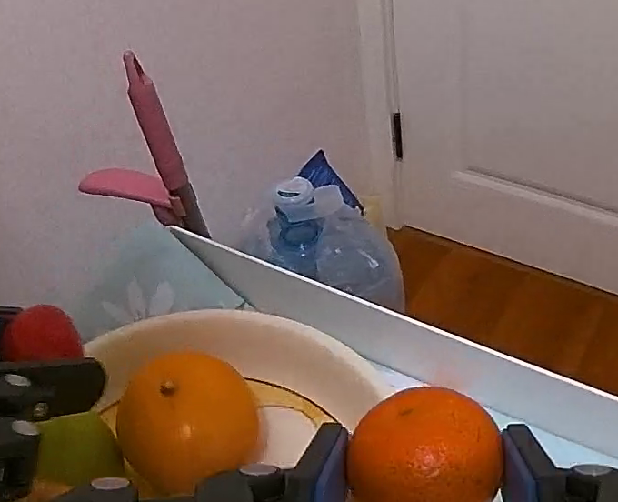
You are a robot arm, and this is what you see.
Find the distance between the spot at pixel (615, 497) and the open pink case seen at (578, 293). I don't see any open pink case in this image.
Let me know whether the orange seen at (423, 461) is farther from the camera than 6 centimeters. yes
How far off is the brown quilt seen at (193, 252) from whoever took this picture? I don't see any brown quilt in this image.
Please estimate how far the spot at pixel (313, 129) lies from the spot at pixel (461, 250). 46 centimeters
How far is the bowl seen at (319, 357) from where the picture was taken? 30 centimeters
